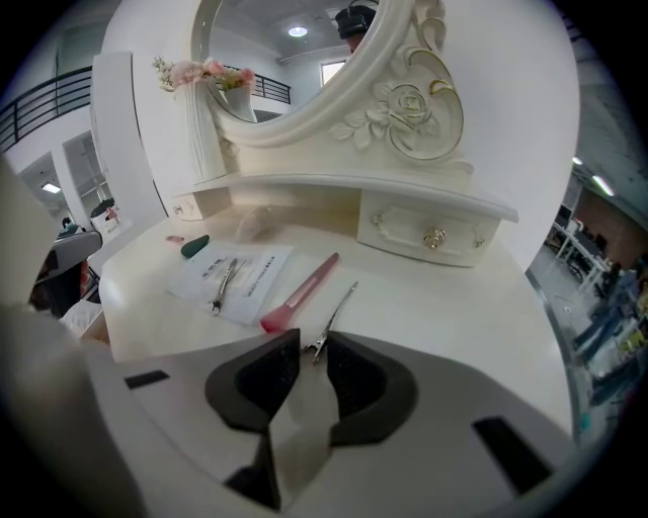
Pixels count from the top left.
what is distance of the hair clip at column 336, row 316 to the camera
I need it in m. Roughly is fine. Format: JSON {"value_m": 0.13}
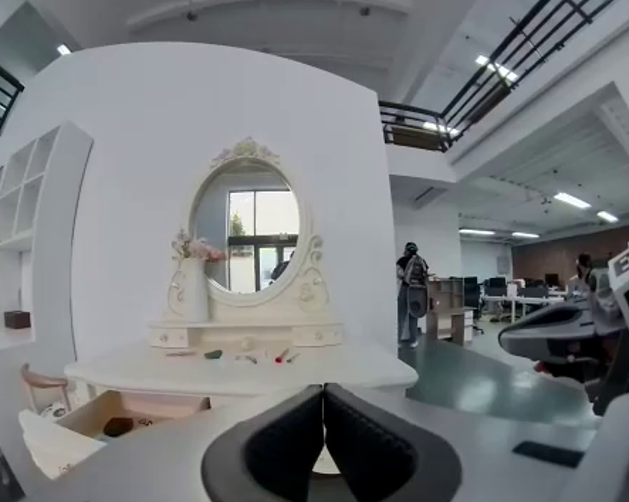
what is distance of the distant table at column 340, row 369 to the camera
I need it in m. Roughly is fine. Format: JSON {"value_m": 0.48}
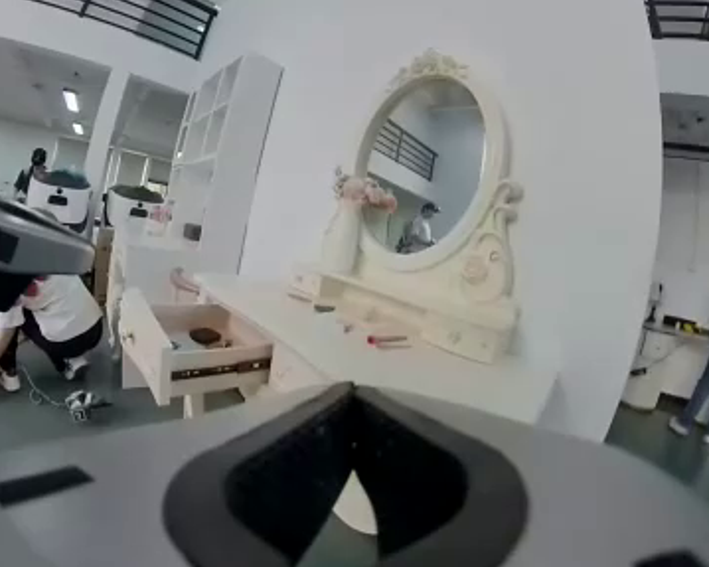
what is distance of pixel column 295, row 346 to the camera
I need it in m. Roughly is fine. Format: JSON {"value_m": 0.55}
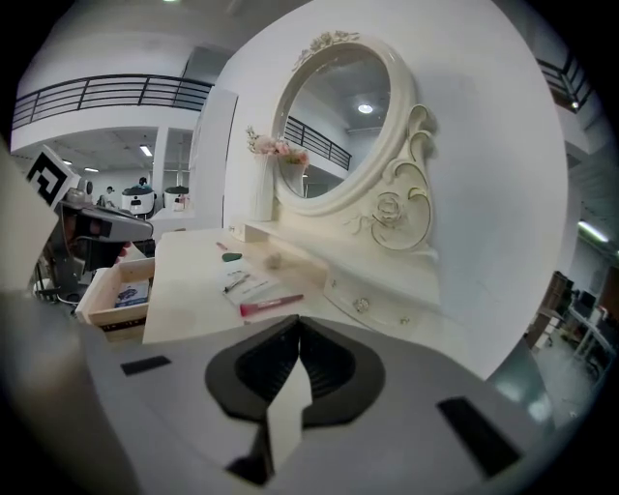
what is distance of pixel column 333, row 238 to the camera
I need it in m. Roughly is fine. Format: JSON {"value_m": 0.38}
